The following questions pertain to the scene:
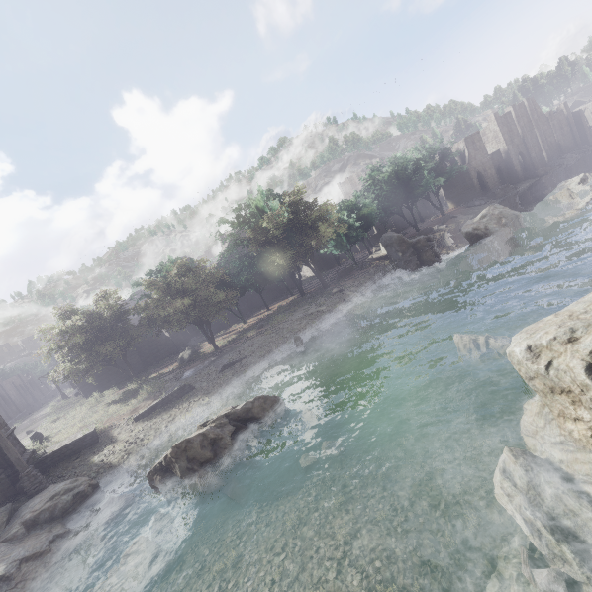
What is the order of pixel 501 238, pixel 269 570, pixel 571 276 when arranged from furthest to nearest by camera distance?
pixel 501 238 > pixel 571 276 > pixel 269 570

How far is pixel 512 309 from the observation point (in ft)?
53.6

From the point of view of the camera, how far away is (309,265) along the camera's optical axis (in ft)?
117

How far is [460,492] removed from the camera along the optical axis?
319 inches

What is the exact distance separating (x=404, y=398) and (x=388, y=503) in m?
4.94

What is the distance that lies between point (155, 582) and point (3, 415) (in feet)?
224

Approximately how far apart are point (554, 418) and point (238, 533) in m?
9.30

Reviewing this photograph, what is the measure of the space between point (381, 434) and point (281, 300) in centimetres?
3178

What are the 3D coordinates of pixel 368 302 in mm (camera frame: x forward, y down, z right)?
(26765, 562, 6189)

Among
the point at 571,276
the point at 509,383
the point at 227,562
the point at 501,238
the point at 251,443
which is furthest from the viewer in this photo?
the point at 501,238

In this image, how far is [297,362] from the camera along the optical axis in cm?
2093

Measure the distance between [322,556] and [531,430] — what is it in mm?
5887

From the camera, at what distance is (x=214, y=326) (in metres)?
41.8

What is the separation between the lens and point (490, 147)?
186 ft

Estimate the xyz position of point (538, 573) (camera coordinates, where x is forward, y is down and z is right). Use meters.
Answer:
(5.59, 4.94, 4.31)

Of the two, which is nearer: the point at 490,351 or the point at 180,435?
the point at 490,351

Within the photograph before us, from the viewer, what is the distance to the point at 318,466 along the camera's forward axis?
1115 cm

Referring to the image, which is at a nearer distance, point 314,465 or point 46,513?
point 314,465

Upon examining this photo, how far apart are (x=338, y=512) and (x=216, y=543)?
13.6 ft

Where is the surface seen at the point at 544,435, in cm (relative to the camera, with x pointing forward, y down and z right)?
(705, 313, 560)

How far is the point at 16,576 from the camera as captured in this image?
34.2 ft

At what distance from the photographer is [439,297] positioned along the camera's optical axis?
2241cm

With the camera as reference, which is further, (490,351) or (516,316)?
(516,316)
